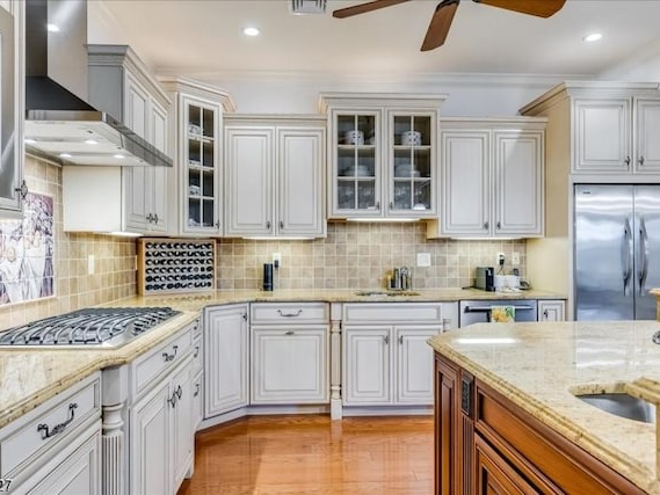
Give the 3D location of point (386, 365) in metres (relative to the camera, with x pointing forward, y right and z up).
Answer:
(3.38, 0.42, -0.87)

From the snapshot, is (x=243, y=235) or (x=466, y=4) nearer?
(x=466, y=4)

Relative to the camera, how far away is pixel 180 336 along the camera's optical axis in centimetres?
225

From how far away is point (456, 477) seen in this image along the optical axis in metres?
1.66

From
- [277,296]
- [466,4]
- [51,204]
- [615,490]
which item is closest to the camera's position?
[615,490]

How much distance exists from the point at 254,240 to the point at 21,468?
2.91 metres

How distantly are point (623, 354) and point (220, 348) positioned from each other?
2.39 metres

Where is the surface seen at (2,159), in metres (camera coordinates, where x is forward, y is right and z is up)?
(1.32, -0.95, 0.26)

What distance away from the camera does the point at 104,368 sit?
1509 mm

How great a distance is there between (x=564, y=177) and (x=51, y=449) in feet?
11.9

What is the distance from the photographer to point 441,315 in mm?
3411

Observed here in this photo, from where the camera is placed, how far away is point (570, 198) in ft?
11.4

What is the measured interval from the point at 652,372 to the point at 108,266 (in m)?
2.85

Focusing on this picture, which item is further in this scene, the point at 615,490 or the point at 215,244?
the point at 215,244

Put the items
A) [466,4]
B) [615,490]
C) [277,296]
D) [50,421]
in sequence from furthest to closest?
[277,296] → [466,4] → [50,421] → [615,490]

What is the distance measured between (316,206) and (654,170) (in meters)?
2.58

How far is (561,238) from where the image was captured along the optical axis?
3.55 meters

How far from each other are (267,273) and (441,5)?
2.33m

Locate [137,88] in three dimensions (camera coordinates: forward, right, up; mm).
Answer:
(2598, -1103, 910)

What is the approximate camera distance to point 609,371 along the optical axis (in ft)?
4.47

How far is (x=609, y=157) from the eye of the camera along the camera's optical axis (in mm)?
3521

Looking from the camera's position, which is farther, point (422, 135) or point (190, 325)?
point (422, 135)

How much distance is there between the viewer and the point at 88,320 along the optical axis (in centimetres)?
199
